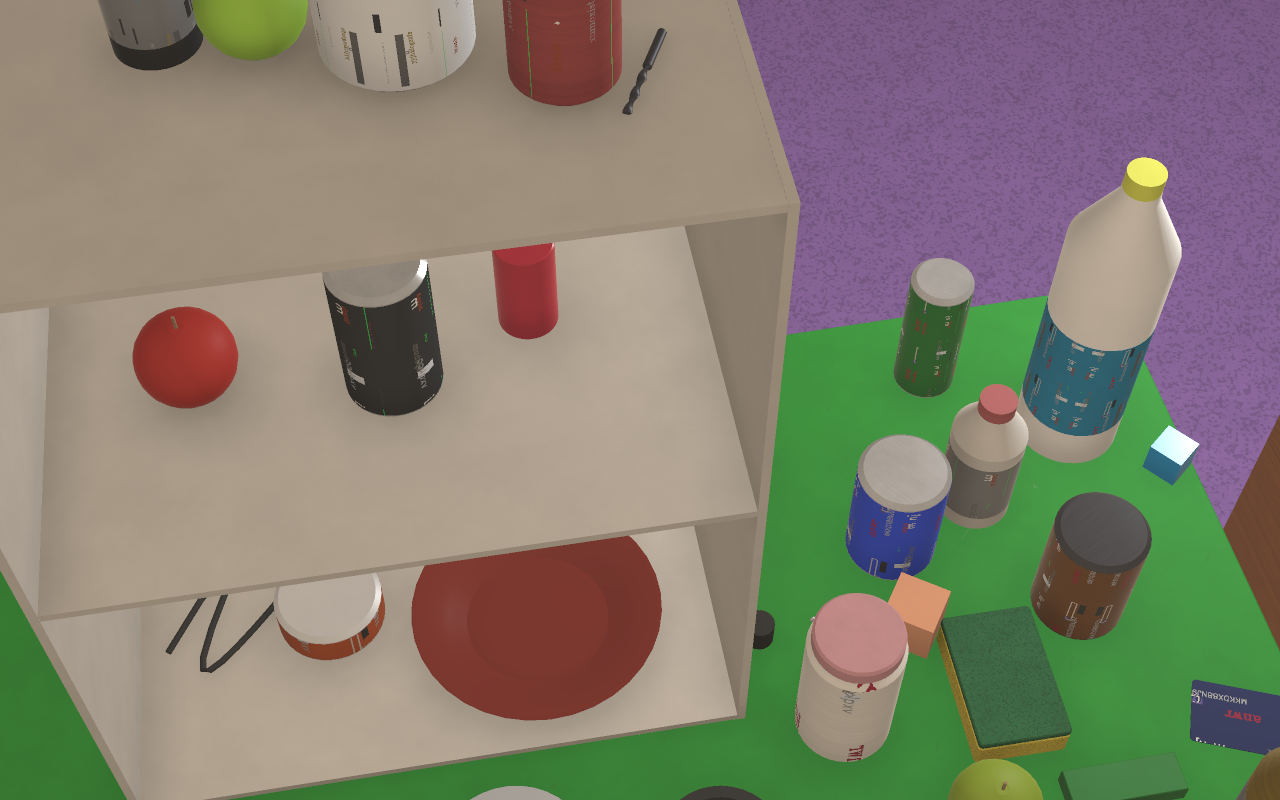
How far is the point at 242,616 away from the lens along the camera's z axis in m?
1.411

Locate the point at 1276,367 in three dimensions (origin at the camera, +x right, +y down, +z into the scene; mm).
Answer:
(928, -47, 2551)

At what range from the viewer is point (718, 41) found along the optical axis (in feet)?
3.201

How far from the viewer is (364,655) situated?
1.390 meters

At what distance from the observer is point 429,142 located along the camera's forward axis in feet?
3.043

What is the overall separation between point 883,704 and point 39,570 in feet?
1.942

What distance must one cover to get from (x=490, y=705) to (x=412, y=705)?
0.066 meters

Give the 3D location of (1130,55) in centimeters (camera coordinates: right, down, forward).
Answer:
(82.8, -58.1, 295.4)

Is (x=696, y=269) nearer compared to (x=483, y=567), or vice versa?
(x=696, y=269)

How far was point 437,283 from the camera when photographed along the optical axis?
124.6 cm

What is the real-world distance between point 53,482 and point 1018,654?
72.7cm

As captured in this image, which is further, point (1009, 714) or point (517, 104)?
point (1009, 714)

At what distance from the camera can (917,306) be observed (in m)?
1.464

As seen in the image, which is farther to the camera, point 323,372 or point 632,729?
point 632,729

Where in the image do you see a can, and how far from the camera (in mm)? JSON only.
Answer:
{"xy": [897, 506], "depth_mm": 1354}

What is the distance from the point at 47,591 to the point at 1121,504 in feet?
2.583

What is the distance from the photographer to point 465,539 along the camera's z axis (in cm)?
111.7

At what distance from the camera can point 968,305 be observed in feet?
4.803
